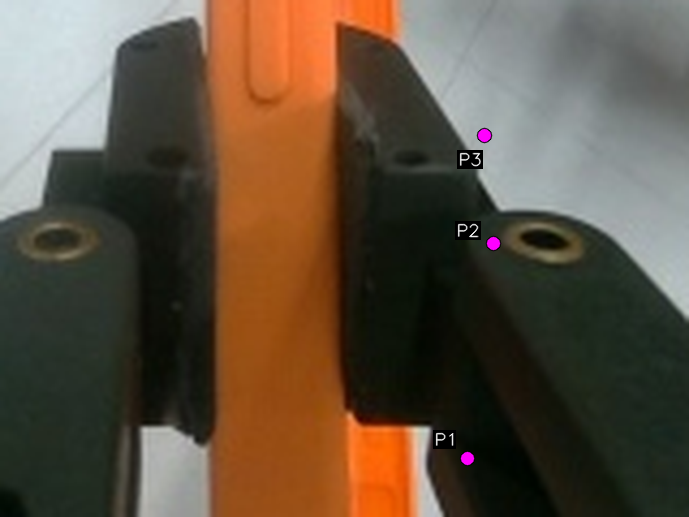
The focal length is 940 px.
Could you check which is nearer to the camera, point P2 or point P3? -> Point P2.
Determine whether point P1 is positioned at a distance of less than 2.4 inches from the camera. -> No.
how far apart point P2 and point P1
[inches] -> Roughly 0.7 inches.
